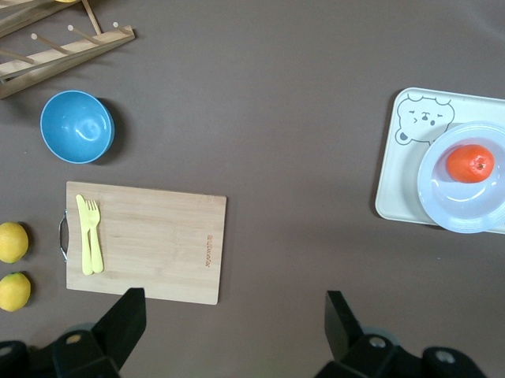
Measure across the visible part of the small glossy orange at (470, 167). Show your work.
Actual size: about 7.3 cm
Opposite edges: (470, 144), (470, 183)
Size in the image = 183 - 144 = 39 px
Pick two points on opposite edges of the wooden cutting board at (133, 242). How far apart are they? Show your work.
Actual size: about 32.6 cm
Opposite edges: (69, 236), (222, 251)
Size in the image = sqrt((222 - 69)^2 + (251 - 236)^2) = 154 px
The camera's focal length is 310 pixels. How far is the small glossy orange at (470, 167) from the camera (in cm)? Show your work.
Depth = focal length * actual size / size in the image = 310 * 7.3 / 39 = 58.0 cm
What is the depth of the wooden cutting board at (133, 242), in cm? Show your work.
Depth = focal length * actual size / size in the image = 310 * 32.6 / 154 = 65.6 cm
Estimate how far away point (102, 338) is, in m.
0.11
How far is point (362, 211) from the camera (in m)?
0.64
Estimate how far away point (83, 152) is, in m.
0.60
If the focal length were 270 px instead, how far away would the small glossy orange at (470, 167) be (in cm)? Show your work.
Depth = focal length * actual size / size in the image = 270 * 7.3 / 39 = 50.5 cm
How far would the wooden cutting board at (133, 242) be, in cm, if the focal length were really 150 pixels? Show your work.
Depth = focal length * actual size / size in the image = 150 * 32.6 / 154 = 31.8 cm
